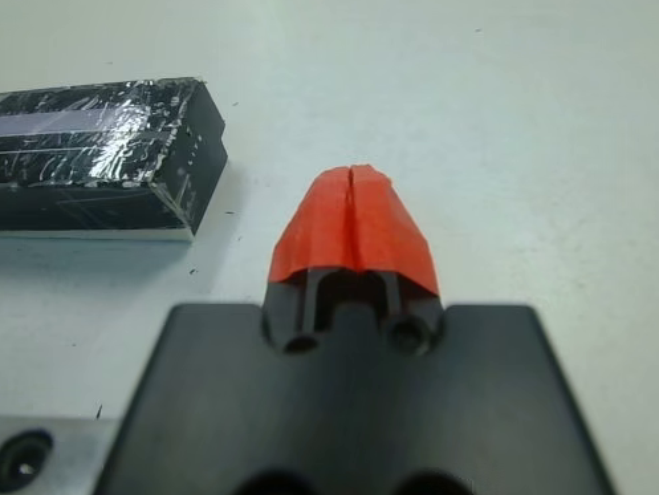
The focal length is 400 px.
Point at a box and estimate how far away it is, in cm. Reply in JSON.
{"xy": [57, 218], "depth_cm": 14.1}
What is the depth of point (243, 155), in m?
0.177
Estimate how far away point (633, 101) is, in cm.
17.9
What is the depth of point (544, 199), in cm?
14.7
